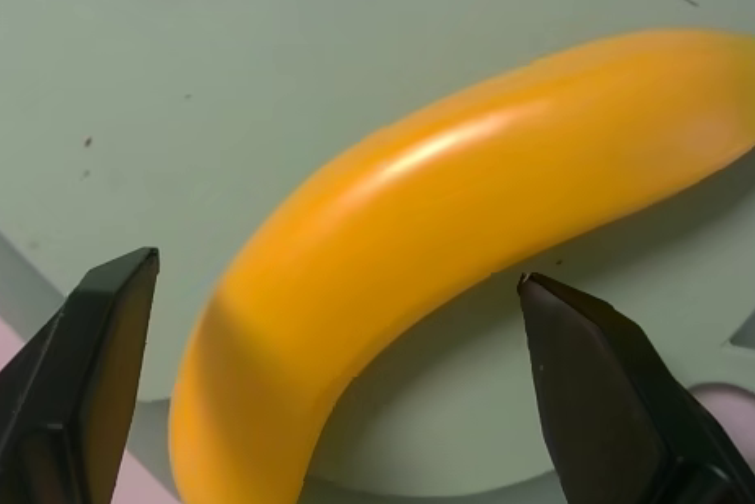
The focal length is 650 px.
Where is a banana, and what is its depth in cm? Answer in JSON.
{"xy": [551, 149], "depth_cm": 11.7}
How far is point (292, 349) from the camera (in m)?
0.139
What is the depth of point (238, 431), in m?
0.147
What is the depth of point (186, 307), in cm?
18.4
